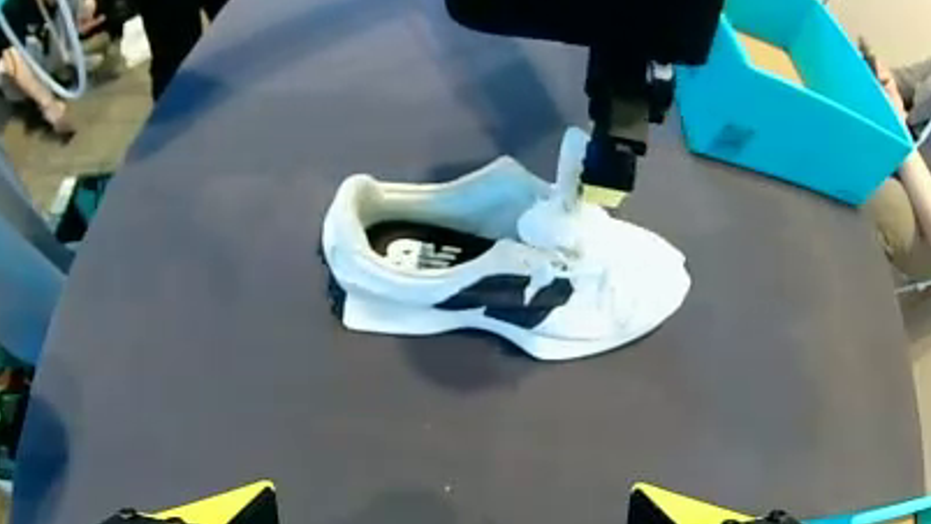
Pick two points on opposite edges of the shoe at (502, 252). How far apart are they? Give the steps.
Physical size ≈ 14.3 cm
Endpoints: (484, 167), (524, 351)
Apparent size = √((524 − 484)² + (351 − 167)²) = 188 px
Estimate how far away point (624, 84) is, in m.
0.172
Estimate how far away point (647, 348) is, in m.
0.395
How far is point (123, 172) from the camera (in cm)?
43.4
